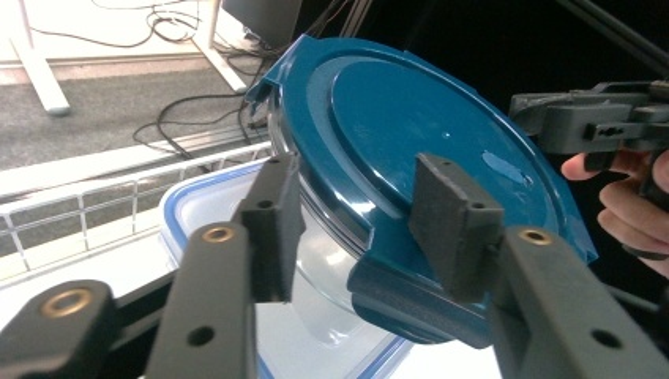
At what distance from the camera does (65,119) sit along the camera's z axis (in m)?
1.245

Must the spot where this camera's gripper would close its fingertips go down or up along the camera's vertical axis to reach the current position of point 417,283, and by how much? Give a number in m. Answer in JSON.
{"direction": "down", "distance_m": 0.026}

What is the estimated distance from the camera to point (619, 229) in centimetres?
22.8

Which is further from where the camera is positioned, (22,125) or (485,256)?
(22,125)

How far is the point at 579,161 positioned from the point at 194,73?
71.08 inches

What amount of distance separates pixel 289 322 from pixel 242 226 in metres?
0.087

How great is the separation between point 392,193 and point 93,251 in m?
0.181

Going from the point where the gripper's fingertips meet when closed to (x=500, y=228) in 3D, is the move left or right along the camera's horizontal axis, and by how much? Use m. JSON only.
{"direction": "right", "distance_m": 0.028}

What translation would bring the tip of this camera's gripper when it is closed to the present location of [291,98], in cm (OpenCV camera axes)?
(-2.7, -3.8, 2.2)

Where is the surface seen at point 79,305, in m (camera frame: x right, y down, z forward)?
(-0.042, 0.019, 0.056)

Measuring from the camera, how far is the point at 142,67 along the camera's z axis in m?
1.590

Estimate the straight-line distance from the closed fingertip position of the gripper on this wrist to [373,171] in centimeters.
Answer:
1.4

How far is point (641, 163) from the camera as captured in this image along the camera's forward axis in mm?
226

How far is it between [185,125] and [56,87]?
0.459 m

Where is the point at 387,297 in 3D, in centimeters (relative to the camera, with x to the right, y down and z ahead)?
(1.6, 3.4, 10.7)

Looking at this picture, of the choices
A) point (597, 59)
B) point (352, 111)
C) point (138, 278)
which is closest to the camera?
point (352, 111)

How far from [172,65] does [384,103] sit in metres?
1.826

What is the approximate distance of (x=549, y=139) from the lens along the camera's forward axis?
173 mm

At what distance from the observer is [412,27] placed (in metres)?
1.213

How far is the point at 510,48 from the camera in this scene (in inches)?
39.28

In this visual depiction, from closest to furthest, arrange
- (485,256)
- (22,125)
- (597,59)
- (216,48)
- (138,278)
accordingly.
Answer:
(485,256)
(138,278)
(597,59)
(22,125)
(216,48)

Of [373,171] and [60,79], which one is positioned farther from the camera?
[60,79]

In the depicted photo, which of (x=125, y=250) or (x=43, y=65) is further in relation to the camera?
(x=43, y=65)

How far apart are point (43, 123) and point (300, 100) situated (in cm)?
148.1

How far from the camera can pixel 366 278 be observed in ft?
0.342

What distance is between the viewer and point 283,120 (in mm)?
128

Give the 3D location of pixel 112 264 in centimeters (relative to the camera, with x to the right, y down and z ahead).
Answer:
(-12.7, 4.3, 19.5)
